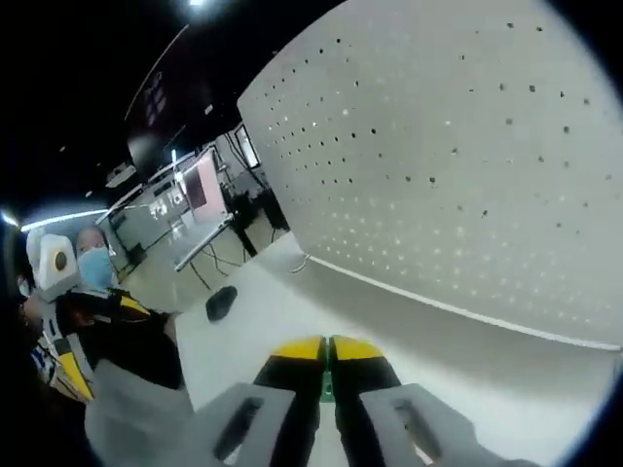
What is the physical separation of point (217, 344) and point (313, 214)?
0.307 metres

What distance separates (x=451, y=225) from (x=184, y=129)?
26.17 inches

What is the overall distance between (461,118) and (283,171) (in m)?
0.284

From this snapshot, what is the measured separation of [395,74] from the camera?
0.123 meters

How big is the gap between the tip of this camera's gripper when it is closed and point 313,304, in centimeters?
22.4

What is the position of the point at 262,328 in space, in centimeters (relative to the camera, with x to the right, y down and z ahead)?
(-10.9, 15.8, 32.8)

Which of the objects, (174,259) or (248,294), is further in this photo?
(174,259)

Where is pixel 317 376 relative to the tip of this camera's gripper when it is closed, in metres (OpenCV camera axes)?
(-0.014, -0.003, -0.061)

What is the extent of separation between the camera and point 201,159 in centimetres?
58.6

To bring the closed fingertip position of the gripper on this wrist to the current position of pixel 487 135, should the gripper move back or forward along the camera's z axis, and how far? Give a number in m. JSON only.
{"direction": "back", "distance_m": 0.024}

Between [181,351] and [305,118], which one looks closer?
[305,118]

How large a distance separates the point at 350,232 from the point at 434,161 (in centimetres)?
16.8

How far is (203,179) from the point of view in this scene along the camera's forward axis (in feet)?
2.033

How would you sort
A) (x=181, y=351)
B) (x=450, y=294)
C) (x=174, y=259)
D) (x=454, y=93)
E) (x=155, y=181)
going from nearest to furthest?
(x=454, y=93) < (x=450, y=294) < (x=181, y=351) < (x=174, y=259) < (x=155, y=181)

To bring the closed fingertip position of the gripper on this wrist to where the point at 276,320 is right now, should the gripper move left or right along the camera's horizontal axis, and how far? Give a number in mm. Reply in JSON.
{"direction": "left", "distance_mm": 94}

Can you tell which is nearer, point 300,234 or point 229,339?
point 229,339

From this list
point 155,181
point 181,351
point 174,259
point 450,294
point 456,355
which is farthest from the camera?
point 155,181

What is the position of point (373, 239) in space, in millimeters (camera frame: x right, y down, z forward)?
(66, 1, 273)

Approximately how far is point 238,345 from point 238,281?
21.2cm

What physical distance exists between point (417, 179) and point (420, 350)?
0.197m

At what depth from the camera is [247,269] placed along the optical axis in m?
0.528

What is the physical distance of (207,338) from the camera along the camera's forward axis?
338 mm

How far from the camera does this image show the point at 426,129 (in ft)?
0.456

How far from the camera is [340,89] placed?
0.168 metres

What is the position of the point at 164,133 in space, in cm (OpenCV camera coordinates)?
(-51.5, -34.1, 45.0)

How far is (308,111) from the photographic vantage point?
216mm

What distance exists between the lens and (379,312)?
0.280m
